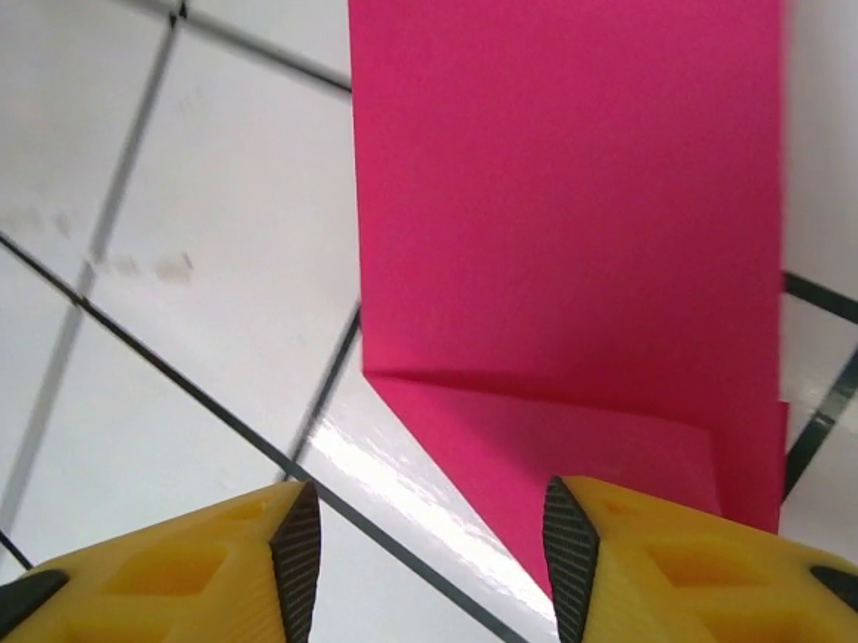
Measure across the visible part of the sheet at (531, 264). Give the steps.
True size ~ 9.4 cm
Edge pixels: (359, 265), (779, 264)
Size in the image = sqrt((779 - 359)**2 + (265 - 264)**2) = 420 px
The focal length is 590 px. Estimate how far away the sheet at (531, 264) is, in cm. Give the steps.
Distance = focal length * true size / size in the image = 590 * 9.4 / 420 = 13.2 cm
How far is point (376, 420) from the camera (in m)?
0.152
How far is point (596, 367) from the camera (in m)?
0.125
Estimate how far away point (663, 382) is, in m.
0.119
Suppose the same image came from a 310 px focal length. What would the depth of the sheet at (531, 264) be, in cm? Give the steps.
Distance = focal length * true size / size in the image = 310 * 9.4 / 420 = 6.9 cm
